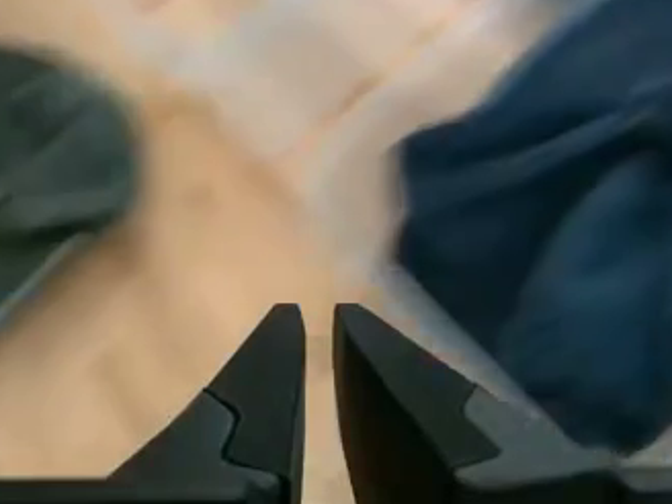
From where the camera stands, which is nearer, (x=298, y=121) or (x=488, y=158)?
(x=488, y=158)

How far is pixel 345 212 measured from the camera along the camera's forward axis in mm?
440

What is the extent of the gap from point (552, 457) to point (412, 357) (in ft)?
0.084

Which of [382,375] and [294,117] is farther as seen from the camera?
[294,117]

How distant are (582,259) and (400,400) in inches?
9.02

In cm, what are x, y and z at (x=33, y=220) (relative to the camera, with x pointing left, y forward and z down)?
(20.5, 43.0, -2.1)

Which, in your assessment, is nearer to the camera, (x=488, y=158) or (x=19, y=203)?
(x=488, y=158)

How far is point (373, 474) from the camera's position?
9.0 centimetres

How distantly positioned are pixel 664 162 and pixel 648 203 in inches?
0.74

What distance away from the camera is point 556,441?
6.8 cm

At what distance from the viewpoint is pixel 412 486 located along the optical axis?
75 mm

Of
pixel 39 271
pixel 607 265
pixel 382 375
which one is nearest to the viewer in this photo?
pixel 382 375

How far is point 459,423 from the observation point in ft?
0.230

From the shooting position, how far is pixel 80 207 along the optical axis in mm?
428

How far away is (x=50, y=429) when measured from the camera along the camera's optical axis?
423 millimetres

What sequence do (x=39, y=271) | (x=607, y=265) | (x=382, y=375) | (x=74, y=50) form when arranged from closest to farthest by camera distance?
(x=382, y=375), (x=607, y=265), (x=39, y=271), (x=74, y=50)

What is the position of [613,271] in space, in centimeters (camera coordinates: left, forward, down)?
(-11.0, 27.9, 0.8)

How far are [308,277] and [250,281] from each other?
0.126 feet

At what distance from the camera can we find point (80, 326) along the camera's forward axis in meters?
0.444

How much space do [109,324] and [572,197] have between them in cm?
30.2

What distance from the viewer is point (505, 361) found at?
29.4 centimetres

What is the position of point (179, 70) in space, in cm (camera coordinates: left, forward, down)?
(12.2, 50.3, -14.1)

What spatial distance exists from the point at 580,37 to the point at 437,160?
89 millimetres
